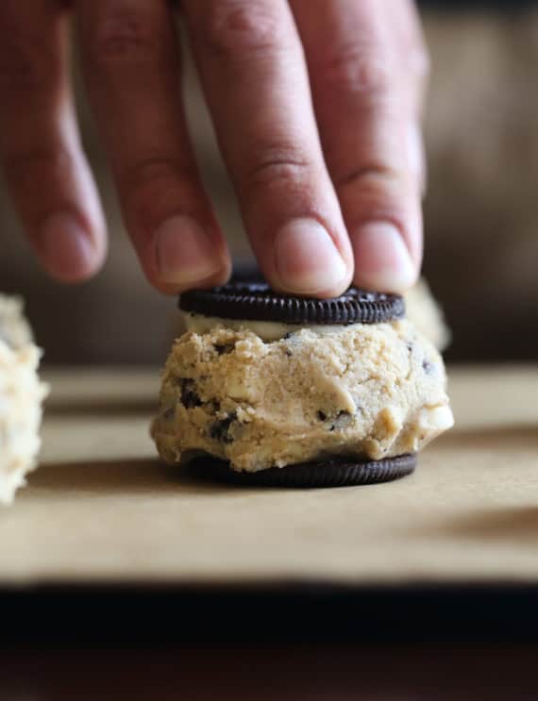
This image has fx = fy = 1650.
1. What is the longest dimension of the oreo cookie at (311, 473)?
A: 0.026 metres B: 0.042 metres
B
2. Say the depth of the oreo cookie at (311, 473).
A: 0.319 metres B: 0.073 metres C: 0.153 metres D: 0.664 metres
A
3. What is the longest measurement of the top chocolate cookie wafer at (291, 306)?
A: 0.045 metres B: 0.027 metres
A
